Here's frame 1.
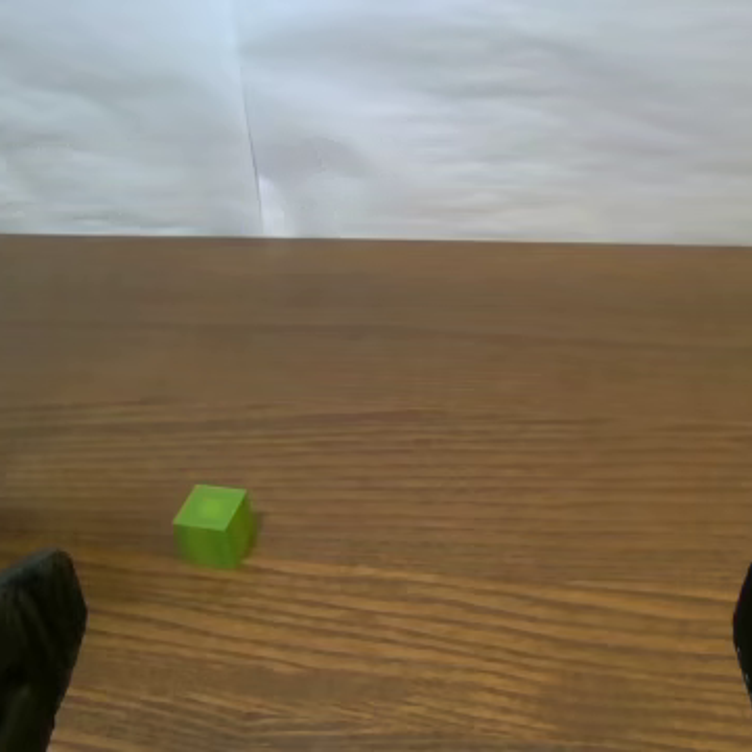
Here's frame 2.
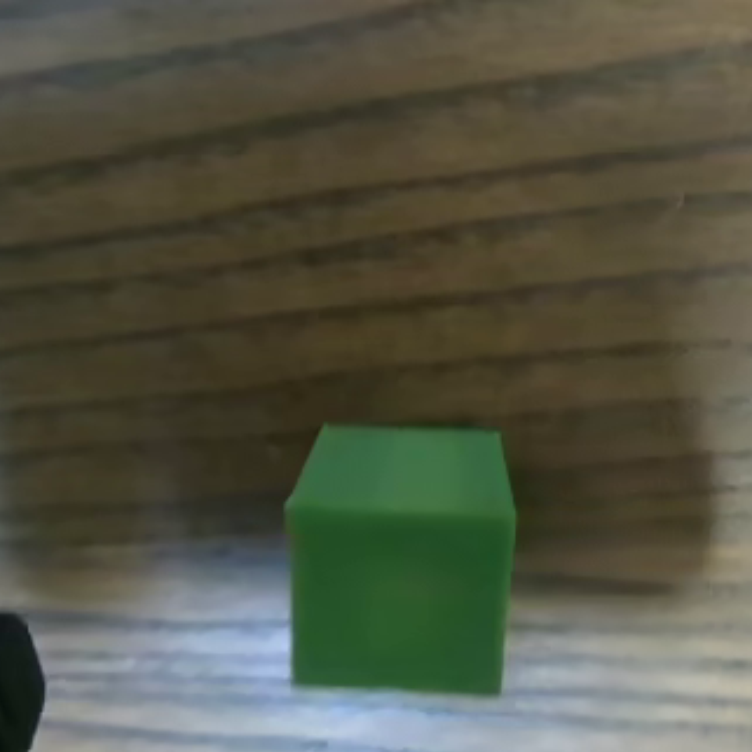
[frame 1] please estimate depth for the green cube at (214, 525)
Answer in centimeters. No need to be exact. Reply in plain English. The camera is 31 cm from the green cube at (214, 525).
